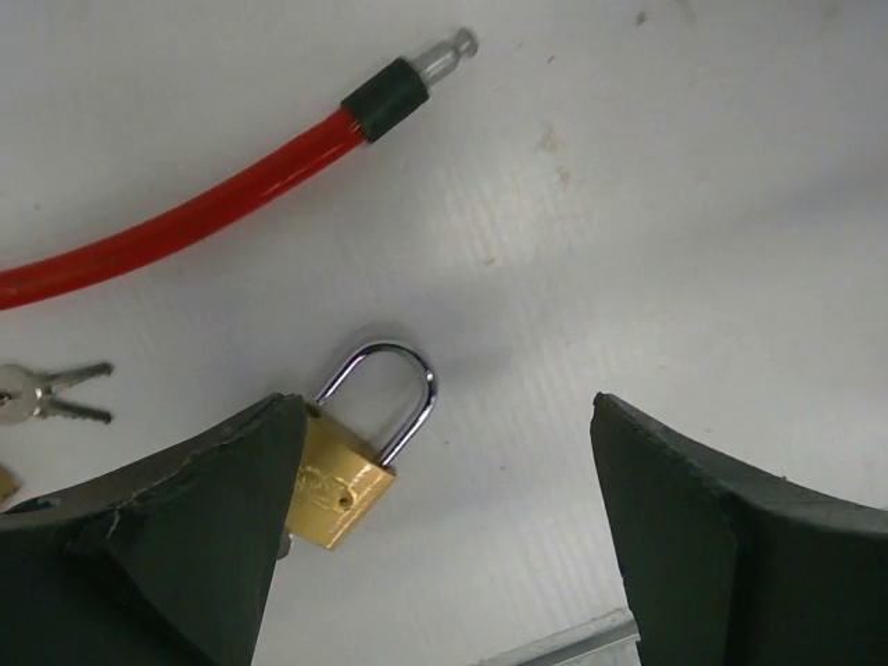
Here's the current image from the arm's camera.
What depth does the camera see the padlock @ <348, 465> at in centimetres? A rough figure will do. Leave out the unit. 20
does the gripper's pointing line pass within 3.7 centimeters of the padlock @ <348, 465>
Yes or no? No.
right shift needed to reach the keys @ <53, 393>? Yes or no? No.
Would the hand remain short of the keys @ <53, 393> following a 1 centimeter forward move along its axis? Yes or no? Yes.
